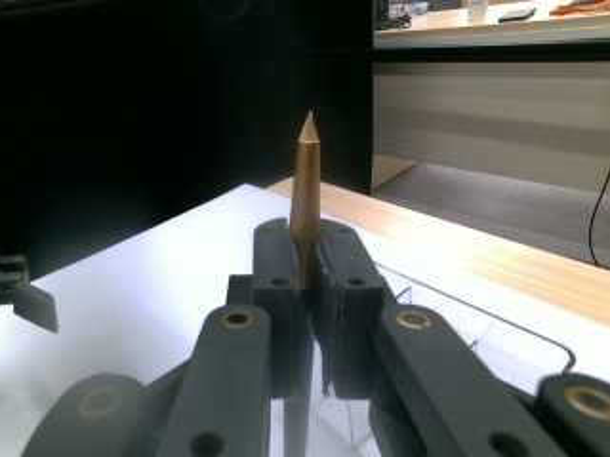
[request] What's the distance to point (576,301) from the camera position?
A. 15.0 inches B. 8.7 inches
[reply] A. 15.0 inches
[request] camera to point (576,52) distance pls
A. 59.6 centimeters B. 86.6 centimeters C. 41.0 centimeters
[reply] B. 86.6 centimeters
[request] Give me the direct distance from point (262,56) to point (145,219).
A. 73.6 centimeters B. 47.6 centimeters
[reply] A. 73.6 centimeters
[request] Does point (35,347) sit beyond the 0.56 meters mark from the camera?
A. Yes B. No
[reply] B. No
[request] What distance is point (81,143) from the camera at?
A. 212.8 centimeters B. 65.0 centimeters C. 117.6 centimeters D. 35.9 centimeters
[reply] C. 117.6 centimeters
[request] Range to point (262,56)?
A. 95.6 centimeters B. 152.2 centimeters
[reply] B. 152.2 centimeters
